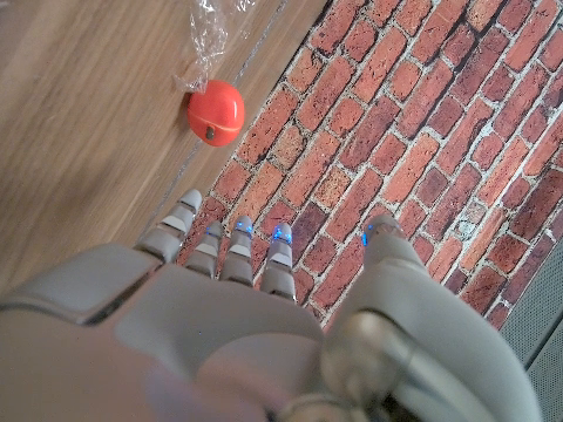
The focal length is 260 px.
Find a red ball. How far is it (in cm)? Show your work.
Pixel: (215, 106)
Opposite edges: (196, 133), (238, 91)
Size in pixels = sqrt((238 - 196)^2 + (133 - 91)^2) = 59 px
Real size: about 5.6 cm
Depth = focal length * real size / size in pixels = 260 * 5.6 / 59 = 24.7 cm
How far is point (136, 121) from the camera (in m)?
0.203
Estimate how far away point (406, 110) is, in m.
0.635
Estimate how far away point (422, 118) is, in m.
0.639
